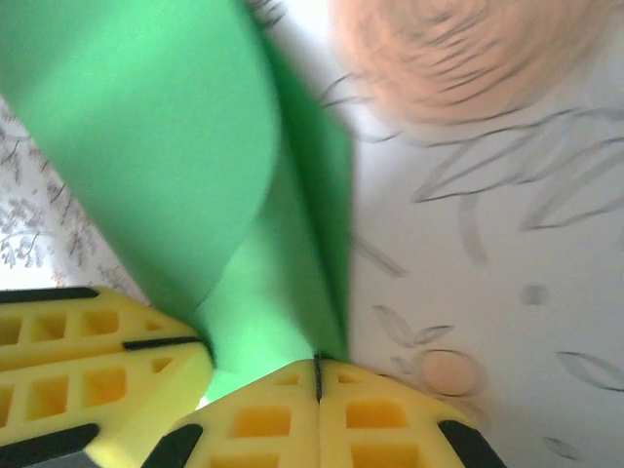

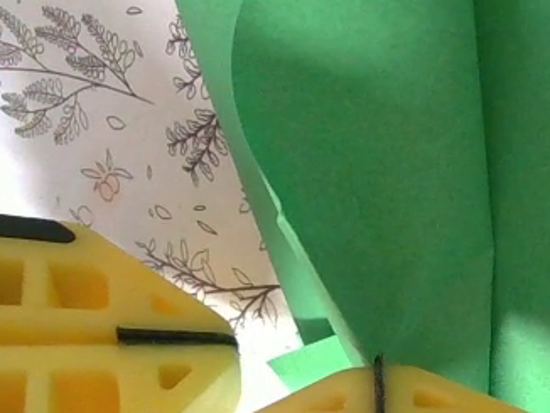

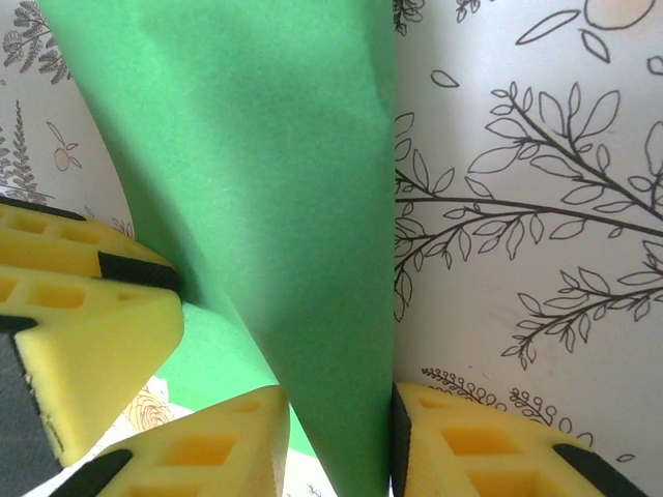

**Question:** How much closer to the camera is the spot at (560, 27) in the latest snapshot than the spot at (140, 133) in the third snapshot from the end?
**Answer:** 3.6 centimetres

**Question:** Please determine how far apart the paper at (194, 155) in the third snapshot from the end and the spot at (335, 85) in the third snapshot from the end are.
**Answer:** 4.3 centimetres

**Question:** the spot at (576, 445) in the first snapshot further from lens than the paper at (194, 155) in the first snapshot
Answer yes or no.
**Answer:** no

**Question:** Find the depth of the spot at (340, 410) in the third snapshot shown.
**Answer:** 8.3 centimetres

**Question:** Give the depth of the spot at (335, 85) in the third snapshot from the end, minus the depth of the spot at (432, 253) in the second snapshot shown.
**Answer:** -2.7 centimetres

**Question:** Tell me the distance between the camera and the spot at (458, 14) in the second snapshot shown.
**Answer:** 8.7 centimetres

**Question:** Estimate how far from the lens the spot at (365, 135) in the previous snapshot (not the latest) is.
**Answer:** 8.7 centimetres

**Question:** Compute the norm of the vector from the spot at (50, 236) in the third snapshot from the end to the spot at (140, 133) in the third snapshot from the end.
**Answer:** 9.6 centimetres

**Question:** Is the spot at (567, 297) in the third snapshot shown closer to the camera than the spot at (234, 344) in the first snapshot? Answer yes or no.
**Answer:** yes

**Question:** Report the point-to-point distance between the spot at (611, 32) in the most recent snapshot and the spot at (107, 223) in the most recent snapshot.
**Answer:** 14.3 centimetres

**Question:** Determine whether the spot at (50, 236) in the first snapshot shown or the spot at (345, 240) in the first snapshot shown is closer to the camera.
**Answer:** the spot at (345, 240) in the first snapshot shown

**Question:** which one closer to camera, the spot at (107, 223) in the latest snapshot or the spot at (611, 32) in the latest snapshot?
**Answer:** the spot at (611, 32) in the latest snapshot

